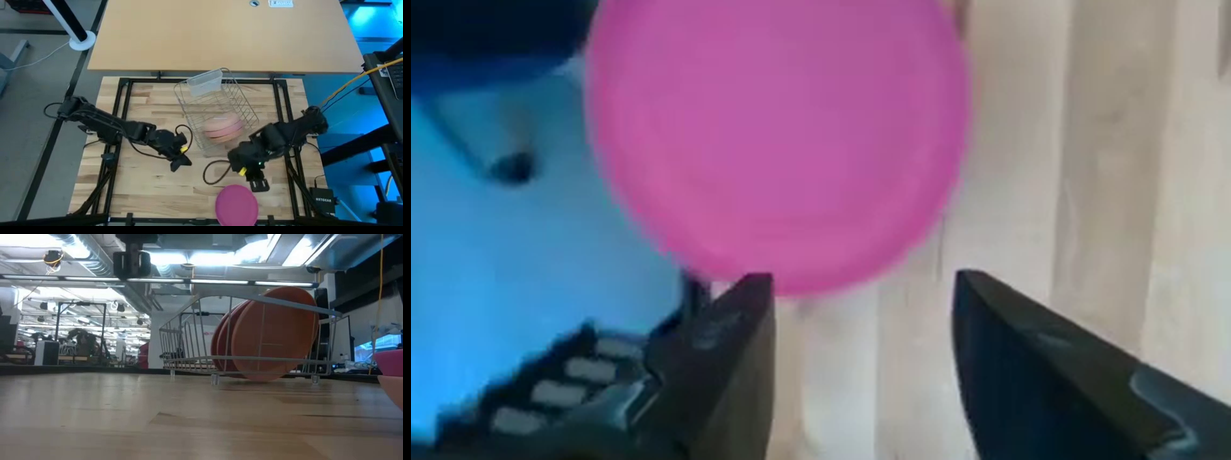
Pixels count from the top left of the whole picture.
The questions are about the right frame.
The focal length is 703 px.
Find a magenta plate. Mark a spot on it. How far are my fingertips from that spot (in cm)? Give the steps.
Where the fingertips would meet: pixel (872, 305), depth ~ 10.9 cm
Magenta plate: pixel (777, 91), depth ~ 35.6 cm
Forward = object depth - fingertip depth = 35.6 - 10.9 = 24.7 cm
Right of the fingertips ~ -2.4 cm
Down from the fingertips ~ -6.6 cm
Total distance = sqrt(forward**2 + right**2 + down**2) = sqrt(24.7**2 + (-2.4)**2 + (-6.6)**2) = 25.7 cm
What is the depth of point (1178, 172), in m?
0.317
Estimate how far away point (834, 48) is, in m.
0.341
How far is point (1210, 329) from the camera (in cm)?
32.9
